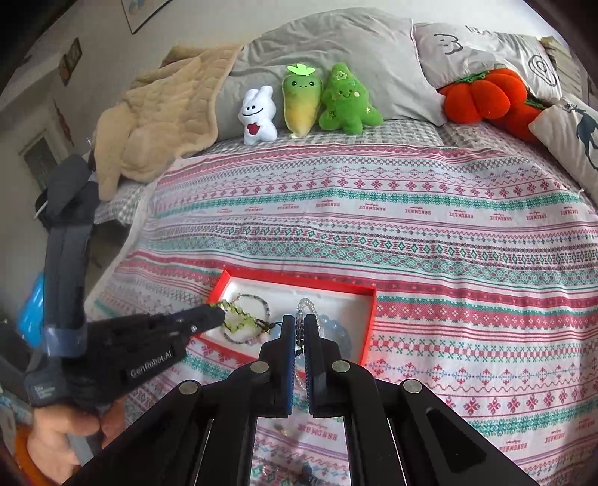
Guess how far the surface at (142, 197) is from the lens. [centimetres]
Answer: ~65.6 cm
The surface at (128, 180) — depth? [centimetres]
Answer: ~86.5 cm
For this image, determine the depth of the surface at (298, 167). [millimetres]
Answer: ~410 mm
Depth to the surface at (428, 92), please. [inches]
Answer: ~17.8 in
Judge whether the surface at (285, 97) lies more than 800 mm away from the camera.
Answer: no
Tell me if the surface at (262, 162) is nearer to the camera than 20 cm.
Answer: no
